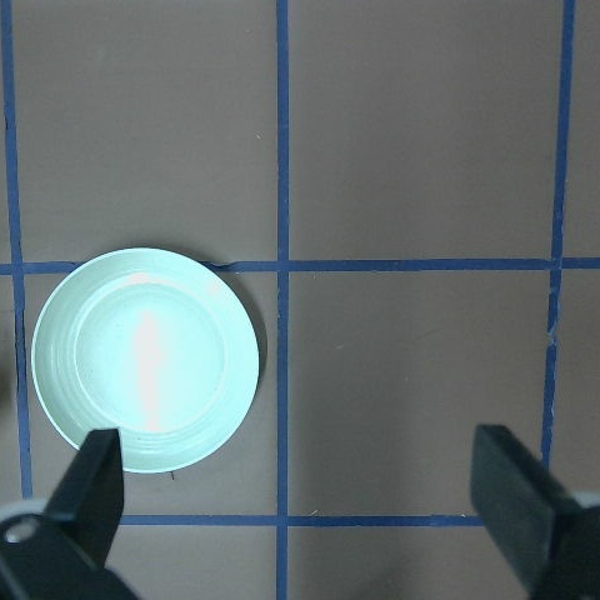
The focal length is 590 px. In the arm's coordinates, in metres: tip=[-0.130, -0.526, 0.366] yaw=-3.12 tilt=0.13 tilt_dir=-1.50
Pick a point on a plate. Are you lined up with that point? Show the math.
Plate: at (145, 346)
Where the gripper would land: (279, 308)
Offset right in the image ≈ -0.120 m
Offset up in the image ≈ -0.031 m
Image right, in the arm's axes = (cos(yaw), sin(yaw)) = (cos(-3.12), sin(-3.12)) = (-1.000, -0.022)
Image up, in the arm's axes = (-sin(yaw), cos(yaw)) = (0.022, -1.000)
Move = offset right * image right + offset up * image up = -0.120 * (-1.000, -0.022) + (-0.031) * (0.022, -1.000) = (0.119, 0.034) m
Goal = tip + move = (-0.130, -0.526) + (0.119, 0.034) = (-0.011, -0.492) m
Length of the move = sqrt(0.119^2 + 0.034^2) = 0.124 m
Lined up (within 0.02 m)? 0.124 >= 0.02, so no
